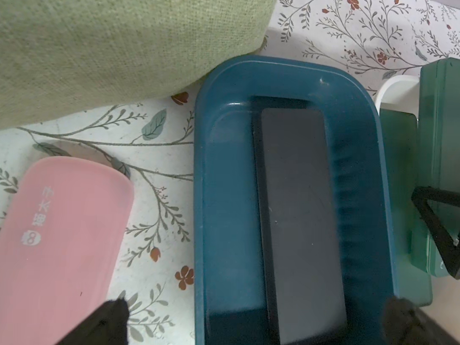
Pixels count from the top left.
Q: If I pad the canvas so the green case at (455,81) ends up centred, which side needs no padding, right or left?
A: left
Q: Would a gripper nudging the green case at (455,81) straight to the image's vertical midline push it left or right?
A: left
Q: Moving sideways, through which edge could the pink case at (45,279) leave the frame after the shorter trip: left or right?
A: left
